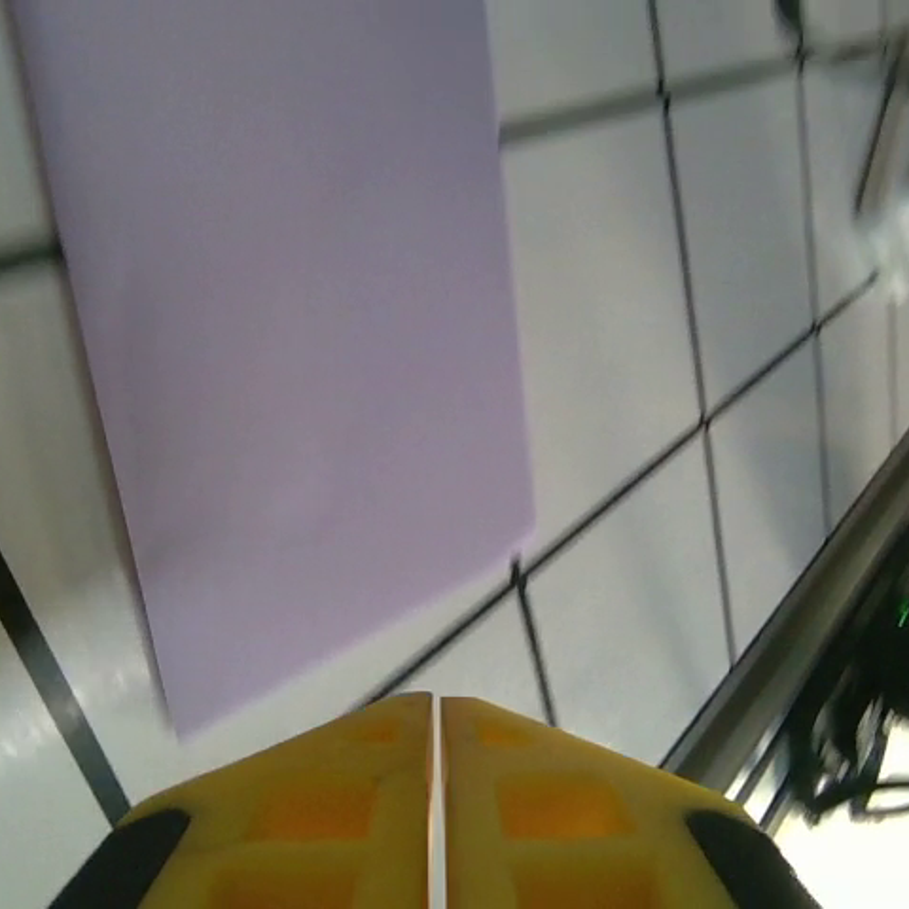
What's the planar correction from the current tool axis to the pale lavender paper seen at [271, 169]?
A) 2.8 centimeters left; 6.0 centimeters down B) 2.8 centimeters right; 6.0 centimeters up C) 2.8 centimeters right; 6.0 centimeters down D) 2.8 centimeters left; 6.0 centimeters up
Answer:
D
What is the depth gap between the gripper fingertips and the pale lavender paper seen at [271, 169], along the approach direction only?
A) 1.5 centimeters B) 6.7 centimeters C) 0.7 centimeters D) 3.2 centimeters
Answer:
B
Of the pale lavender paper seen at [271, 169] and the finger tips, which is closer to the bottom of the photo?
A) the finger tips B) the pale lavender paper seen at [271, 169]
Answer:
A
